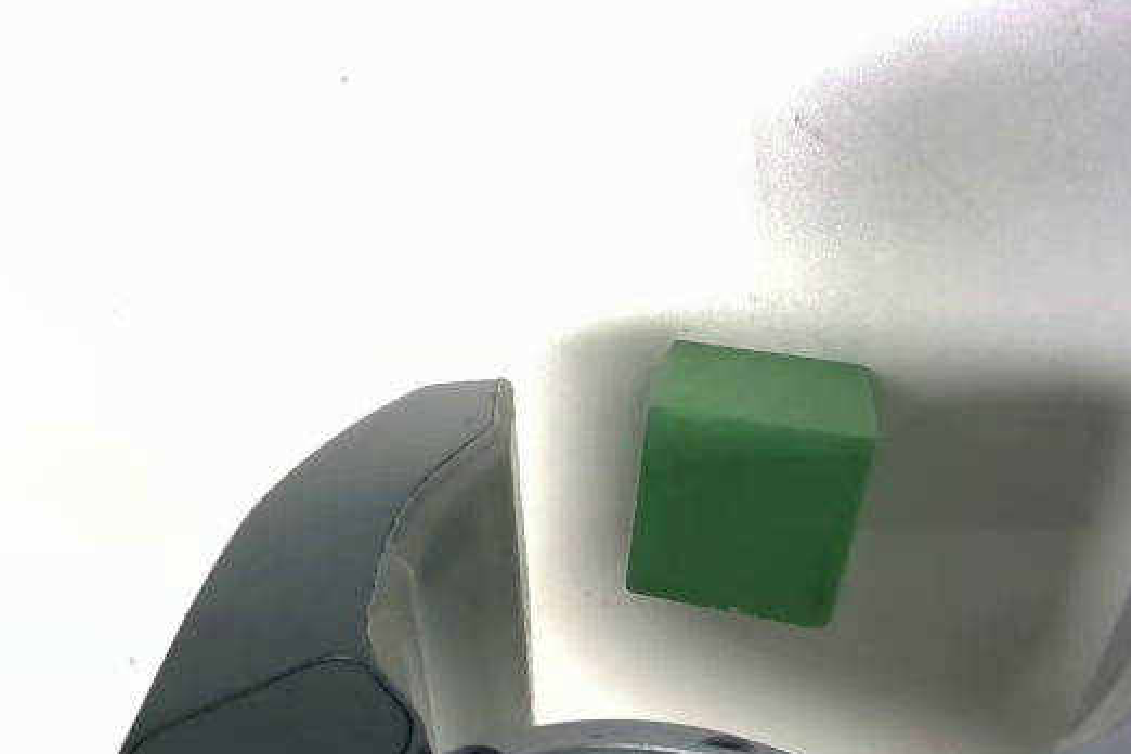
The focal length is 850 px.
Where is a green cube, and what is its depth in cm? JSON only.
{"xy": [750, 482], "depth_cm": 15.1}
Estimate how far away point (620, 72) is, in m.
0.164
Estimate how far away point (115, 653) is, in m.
0.290
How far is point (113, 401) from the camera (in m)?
0.241
